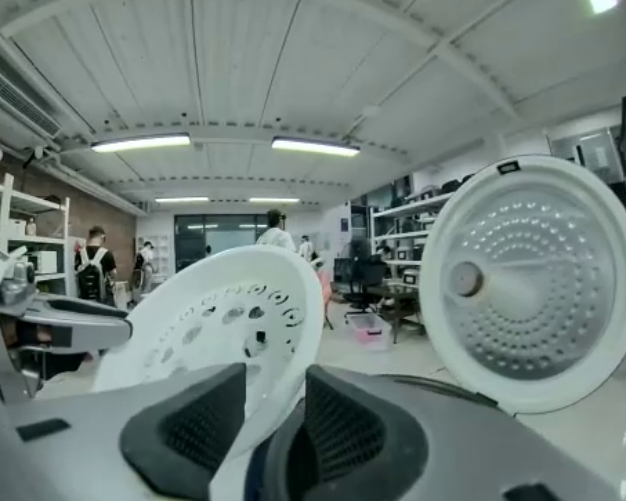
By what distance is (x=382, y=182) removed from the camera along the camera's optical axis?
433.9 centimetres

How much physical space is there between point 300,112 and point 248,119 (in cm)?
65.8

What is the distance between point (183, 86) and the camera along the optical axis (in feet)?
5.063

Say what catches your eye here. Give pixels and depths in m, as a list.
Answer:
- tray (217, 327): 0.179 m

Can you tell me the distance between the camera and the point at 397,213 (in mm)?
3505

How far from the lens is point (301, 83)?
1.843 meters

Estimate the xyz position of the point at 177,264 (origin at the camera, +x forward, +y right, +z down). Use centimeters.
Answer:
(423.7, -315.5, 29.4)

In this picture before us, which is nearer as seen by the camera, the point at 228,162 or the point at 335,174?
the point at 228,162

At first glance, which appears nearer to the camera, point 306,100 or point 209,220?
point 306,100

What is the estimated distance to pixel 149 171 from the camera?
310.8 centimetres

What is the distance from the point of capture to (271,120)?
242.2 centimetres

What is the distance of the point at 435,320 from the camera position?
27.5cm

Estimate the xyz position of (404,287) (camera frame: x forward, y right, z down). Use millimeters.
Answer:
(3134, 1415, 556)

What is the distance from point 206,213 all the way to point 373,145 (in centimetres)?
372.1

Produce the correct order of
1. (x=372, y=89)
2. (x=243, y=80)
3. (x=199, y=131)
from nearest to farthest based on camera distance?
(x=243, y=80) → (x=372, y=89) → (x=199, y=131)

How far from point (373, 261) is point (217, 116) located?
127.13 inches

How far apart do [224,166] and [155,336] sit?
159.40 inches

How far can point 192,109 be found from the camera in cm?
192.6
